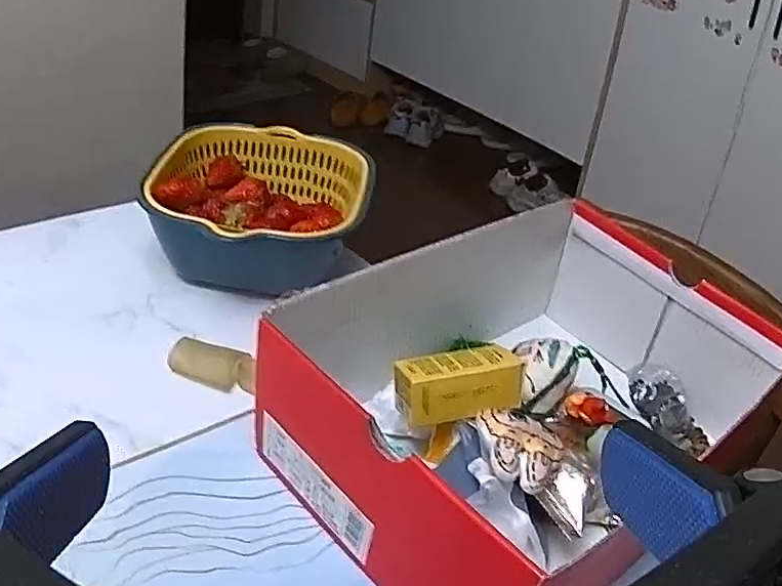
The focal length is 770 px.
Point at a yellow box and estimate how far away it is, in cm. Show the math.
Pixel: (442, 386)
Opposite edges: (397, 396), (521, 374)
Apparent size = sqrt((521 - 397)^2 + (396 - 374)^2) = 126 px
Actual size: about 7.4 cm
Distance = focal length * actual size / apparent size = 770 * 7.4 / 126 = 45.2 cm
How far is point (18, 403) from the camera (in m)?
0.464
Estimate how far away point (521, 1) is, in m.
2.197
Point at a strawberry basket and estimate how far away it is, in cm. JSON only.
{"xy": [316, 169], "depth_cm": 66.7}
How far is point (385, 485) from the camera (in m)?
0.350
